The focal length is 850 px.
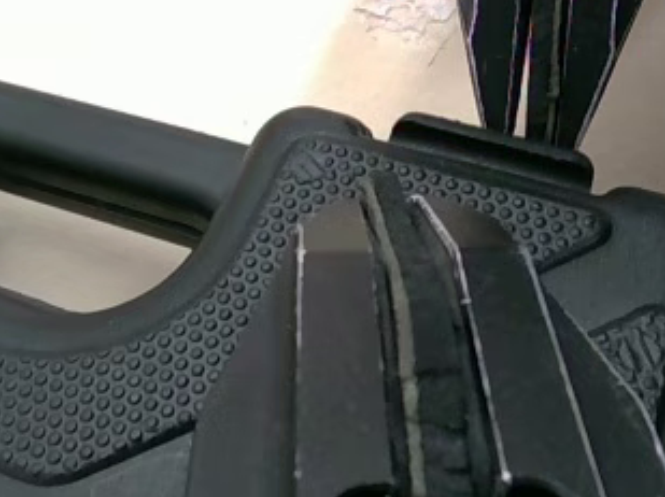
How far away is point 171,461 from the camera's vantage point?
0.095 meters

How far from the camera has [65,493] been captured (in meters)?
0.096

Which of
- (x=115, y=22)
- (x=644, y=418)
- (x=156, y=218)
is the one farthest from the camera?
(x=115, y=22)

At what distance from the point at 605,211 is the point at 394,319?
0.042m

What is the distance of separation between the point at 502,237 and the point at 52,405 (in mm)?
56

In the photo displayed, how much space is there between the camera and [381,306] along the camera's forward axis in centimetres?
7.6

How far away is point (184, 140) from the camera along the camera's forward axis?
0.477 ft

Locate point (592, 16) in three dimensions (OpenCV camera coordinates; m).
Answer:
(0.037, -0.033, 0.119)

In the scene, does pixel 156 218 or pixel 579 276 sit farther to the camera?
pixel 156 218

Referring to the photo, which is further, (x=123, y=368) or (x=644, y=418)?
(x=123, y=368)

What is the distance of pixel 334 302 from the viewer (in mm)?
77

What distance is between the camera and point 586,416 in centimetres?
6.3

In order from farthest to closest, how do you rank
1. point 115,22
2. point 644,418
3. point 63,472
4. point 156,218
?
point 115,22
point 156,218
point 63,472
point 644,418

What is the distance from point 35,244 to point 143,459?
0.275 feet

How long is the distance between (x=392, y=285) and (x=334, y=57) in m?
0.123

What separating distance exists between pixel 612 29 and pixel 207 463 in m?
0.088

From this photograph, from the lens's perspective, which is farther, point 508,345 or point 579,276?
point 579,276

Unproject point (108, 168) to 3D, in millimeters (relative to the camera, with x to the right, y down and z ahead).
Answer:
(-39, -14, 150)

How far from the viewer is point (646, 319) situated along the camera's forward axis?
9.3 cm

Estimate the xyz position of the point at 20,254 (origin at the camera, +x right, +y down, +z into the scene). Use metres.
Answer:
(-0.060, 0.001, 0.166)

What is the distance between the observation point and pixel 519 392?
0.208 ft

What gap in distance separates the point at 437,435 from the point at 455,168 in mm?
56

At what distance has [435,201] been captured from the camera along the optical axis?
103 millimetres
